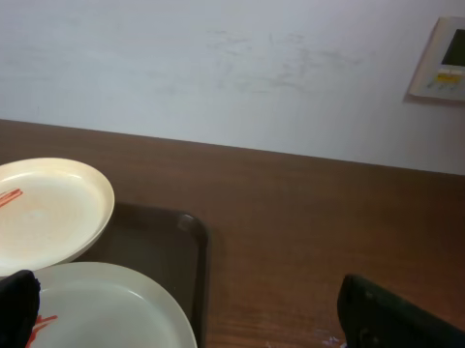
In this wrist-cam shot, is the plate seen at [20, 218] right of the fingers?
A: Yes
B: No
B
how far do the fingers have to go forward to get to the plate seen at [20, 218]
A: 6 inches
B: 9 inches
B
